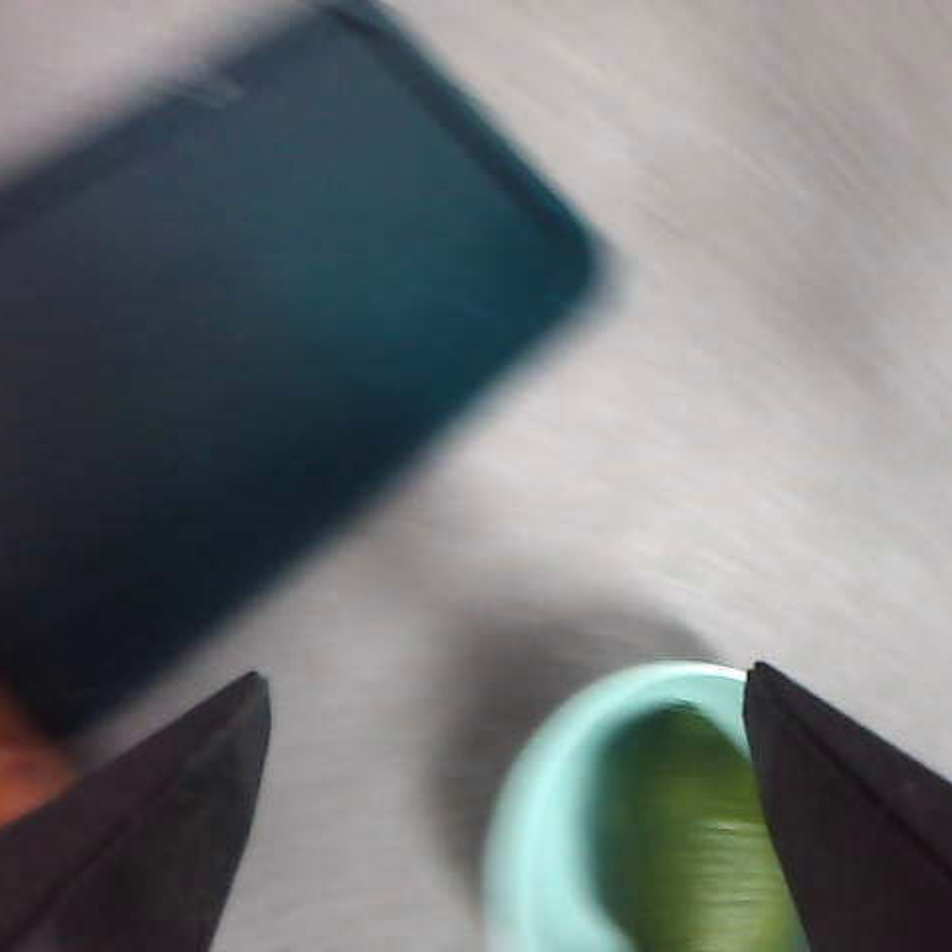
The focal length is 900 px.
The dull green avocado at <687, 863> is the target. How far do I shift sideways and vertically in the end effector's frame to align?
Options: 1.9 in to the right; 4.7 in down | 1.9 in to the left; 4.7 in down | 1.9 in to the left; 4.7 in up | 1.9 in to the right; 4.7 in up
1.9 in to the right; 4.7 in down
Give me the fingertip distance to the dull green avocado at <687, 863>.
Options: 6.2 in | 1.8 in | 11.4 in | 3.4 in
6.2 in
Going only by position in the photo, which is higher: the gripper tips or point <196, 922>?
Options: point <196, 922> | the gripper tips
the gripper tips
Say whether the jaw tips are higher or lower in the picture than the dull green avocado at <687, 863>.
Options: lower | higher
higher
